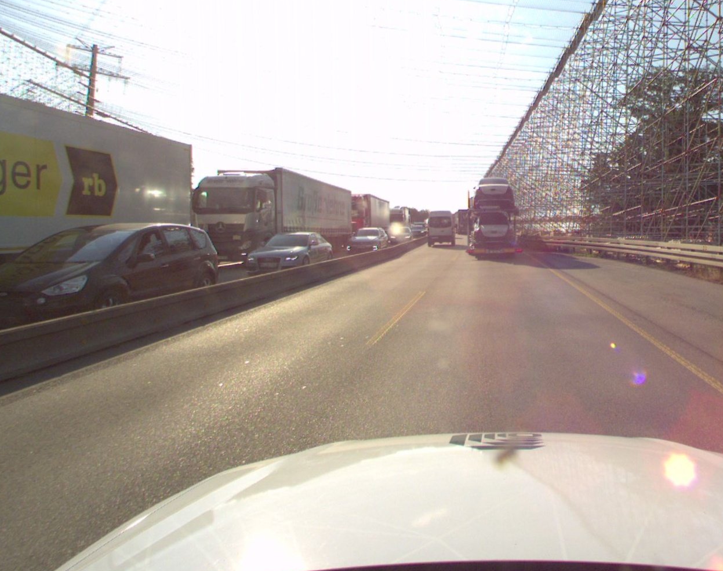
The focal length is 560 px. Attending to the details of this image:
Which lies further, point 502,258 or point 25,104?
point 502,258

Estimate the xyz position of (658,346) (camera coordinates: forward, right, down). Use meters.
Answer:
(6.33, 3.61, 0.77)

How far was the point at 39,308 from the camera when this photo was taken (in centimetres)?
924

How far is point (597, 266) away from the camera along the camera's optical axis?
18867mm

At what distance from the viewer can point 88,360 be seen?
7.67 meters

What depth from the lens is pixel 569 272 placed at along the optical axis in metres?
17.1

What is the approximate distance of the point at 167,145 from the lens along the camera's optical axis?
16.5 metres

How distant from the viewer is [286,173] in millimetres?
25659

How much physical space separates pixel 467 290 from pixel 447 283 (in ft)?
5.63

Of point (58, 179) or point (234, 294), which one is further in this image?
point (58, 179)

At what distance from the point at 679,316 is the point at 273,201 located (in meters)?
18.7

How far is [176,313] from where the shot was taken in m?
9.88

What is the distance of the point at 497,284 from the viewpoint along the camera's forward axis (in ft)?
47.1

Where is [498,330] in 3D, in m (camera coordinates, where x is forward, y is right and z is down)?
(8.08, 2.03, 0.66)

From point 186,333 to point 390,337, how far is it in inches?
128

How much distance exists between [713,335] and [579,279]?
8163mm

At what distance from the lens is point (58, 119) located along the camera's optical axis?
12819 millimetres

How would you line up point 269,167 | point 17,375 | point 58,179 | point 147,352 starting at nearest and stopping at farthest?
point 17,375 < point 147,352 < point 58,179 < point 269,167

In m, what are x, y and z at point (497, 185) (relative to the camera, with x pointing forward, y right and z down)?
(24.36, 6.18, -4.42)

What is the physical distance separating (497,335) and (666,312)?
3431mm

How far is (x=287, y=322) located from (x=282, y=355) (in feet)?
8.61

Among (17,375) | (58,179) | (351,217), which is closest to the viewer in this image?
(17,375)

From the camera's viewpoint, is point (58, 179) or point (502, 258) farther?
point (502, 258)
